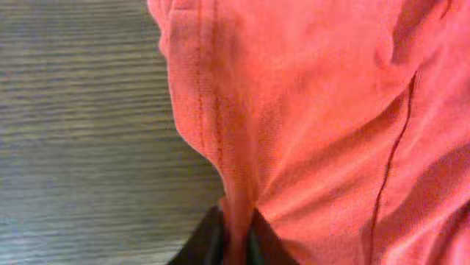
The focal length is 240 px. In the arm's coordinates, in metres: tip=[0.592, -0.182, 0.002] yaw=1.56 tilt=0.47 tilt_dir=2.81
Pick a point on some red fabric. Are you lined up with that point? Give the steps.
Red fabric: at (320, 84)
Spot straight below the gripper: (232, 219)
Error right in the image ~ 0.038 m
Error up in the image ~ 0.055 m
Image right, in the arm's axes = (cos(yaw), sin(yaw)) = (cos(1.56), sin(1.56)) = (0.011, 1.000)
Image up, in the arm's axes = (-sin(yaw), cos(yaw)) = (-1.000, 0.011)
Move = error right * image right + error up * image up = 0.038 * (0.011, 1.000) + 0.055 * (-1.000, 0.011) = (-0.055, 0.039) m
New position = tip + move = (0.592, -0.182) + (-0.055, 0.039) = (0.537, -0.143) m
Length of the move = sqrt((-0.055)**2 + 0.039**2) = 0.067 m
Lined up (within 0.02 m)? 0.067 >= 0.02, so no
